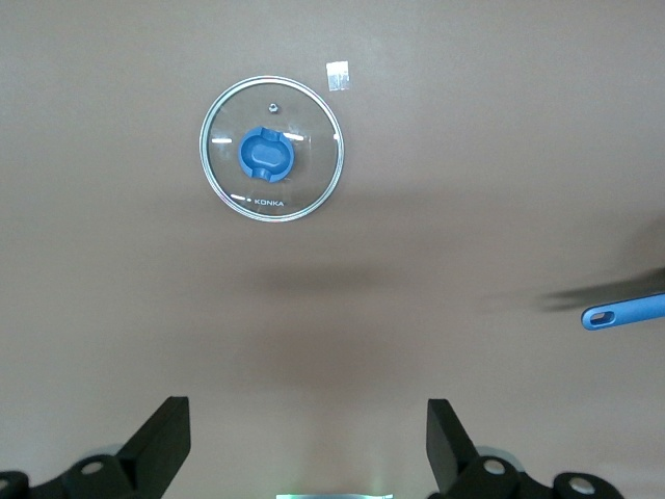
To bring the tool in line with the lid, nudge it left.
Along the camera's viewing axis, the lid is 45 centimetres out.
Aligning the fingers with the lid, as seen in the wrist camera, takes a vertical move of 15 centimetres up.
